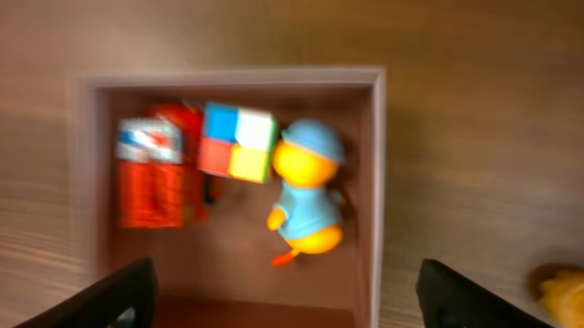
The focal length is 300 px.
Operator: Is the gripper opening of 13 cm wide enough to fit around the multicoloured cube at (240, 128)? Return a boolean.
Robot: True
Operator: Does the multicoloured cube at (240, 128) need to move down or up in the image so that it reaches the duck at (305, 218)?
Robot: Down.
